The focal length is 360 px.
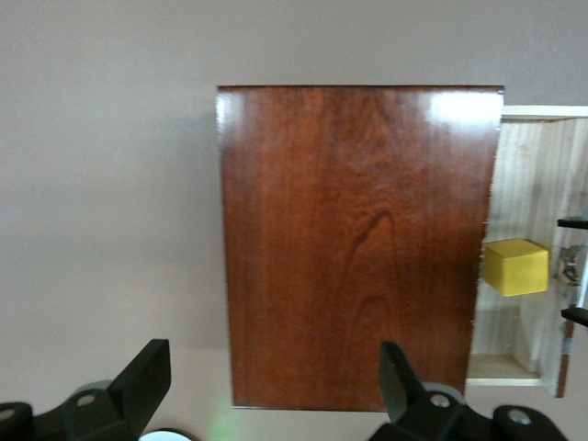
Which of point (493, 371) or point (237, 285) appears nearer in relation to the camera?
point (237, 285)

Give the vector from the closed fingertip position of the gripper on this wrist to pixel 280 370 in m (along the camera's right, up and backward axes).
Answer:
(-0.007, -0.097, -0.222)

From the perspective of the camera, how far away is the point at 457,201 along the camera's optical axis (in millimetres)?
336

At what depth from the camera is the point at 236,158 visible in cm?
33.4

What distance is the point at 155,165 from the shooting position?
552mm

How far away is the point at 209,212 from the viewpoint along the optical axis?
56.7 centimetres

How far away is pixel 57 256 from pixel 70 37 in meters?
0.344

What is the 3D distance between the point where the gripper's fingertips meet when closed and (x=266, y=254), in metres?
0.195

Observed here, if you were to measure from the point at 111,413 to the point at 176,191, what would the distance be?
19.28 inches

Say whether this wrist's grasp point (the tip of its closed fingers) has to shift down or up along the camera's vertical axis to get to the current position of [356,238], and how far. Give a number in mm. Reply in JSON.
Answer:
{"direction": "up", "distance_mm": 49}

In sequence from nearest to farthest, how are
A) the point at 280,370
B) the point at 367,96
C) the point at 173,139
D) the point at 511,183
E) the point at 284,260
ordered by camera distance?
the point at 367,96, the point at 284,260, the point at 280,370, the point at 511,183, the point at 173,139

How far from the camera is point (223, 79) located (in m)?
0.519

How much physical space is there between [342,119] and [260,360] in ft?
0.861

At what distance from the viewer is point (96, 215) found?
57.4 cm

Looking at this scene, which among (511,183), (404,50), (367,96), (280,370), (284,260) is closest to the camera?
(367,96)

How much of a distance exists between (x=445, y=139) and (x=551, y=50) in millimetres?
328

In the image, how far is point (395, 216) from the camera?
0.341 m

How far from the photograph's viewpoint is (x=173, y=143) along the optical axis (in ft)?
1.784

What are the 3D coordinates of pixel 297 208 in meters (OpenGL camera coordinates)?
(0.000, 0.016, -0.343)

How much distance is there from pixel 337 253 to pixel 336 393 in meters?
0.162

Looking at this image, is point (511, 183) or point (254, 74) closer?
point (511, 183)

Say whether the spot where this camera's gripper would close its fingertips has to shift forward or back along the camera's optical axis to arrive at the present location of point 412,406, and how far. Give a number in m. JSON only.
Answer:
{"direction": "back", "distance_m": 0.059}

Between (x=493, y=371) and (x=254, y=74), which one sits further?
(x=254, y=74)

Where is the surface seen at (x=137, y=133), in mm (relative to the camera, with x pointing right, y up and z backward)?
(-244, 139, -542)

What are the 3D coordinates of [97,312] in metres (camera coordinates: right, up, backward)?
(-0.346, -0.154, -0.615)

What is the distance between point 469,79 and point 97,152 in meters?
0.567

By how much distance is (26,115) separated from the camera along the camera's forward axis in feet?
1.774
